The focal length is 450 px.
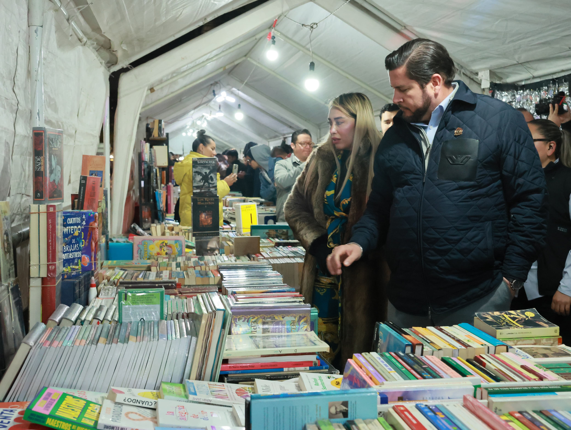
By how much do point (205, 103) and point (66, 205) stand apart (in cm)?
913

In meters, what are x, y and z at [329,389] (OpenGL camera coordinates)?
(0.12, -0.48, -1.24)

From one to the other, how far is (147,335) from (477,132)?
1.31 m

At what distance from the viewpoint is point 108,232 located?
3.32m

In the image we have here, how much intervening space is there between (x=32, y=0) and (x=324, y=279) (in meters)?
1.98

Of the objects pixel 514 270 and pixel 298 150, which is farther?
pixel 298 150

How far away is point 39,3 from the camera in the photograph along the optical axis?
6.67 feet

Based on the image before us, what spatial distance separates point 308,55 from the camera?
271 inches

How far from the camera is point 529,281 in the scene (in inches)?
103

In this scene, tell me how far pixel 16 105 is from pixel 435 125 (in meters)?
1.73

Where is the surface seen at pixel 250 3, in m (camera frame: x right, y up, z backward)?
(-0.35, 2.10, -4.46)

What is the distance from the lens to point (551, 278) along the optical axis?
2.52 metres

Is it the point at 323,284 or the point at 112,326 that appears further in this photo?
the point at 323,284

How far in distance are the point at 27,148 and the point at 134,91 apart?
2.21 metres

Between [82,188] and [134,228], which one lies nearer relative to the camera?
[82,188]

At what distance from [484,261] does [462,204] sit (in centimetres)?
21

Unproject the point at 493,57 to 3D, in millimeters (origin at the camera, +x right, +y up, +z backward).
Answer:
(1908, 1442, -4121)

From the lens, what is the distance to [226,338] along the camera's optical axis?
1.43 m

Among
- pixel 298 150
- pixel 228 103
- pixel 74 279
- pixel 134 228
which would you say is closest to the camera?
pixel 74 279

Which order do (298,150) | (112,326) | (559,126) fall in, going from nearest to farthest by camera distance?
(112,326)
(559,126)
(298,150)

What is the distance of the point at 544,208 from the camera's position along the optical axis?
158cm

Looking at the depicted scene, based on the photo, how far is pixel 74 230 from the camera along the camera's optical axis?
6.49 feet

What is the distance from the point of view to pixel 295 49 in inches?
272
